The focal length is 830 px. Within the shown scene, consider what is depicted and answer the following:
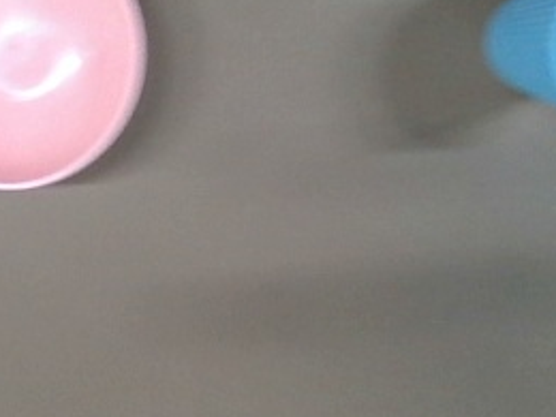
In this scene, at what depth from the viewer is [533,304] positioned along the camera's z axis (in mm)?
514

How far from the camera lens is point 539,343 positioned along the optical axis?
20.43 inches

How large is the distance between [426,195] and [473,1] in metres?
0.110

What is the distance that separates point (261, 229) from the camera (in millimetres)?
479

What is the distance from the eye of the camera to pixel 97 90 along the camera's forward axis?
42.1 cm

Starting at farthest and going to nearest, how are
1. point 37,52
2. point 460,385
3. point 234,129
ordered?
point 460,385 → point 234,129 → point 37,52

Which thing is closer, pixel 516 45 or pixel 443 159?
pixel 516 45

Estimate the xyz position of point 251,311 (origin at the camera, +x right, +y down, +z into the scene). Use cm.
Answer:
(-1.7, 5.9, 48.7)

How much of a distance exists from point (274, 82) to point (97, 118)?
105 millimetres

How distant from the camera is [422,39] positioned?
1.553ft

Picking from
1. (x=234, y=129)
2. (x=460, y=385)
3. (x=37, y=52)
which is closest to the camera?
(x=37, y=52)

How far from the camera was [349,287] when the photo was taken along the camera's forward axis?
0.494m

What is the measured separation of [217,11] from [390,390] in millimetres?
243

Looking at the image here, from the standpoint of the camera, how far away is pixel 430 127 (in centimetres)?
48.4

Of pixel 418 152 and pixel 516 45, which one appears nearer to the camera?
pixel 516 45

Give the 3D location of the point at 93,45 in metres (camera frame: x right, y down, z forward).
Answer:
(-0.097, -0.085, 0.423)

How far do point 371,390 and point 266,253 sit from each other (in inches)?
4.12

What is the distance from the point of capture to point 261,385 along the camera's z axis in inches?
19.55

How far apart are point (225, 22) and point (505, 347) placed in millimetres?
251

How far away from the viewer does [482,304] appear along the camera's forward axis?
50.9cm

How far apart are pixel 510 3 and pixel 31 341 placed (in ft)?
1.052

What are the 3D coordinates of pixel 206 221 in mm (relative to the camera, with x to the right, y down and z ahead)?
(-42, 7, 473)
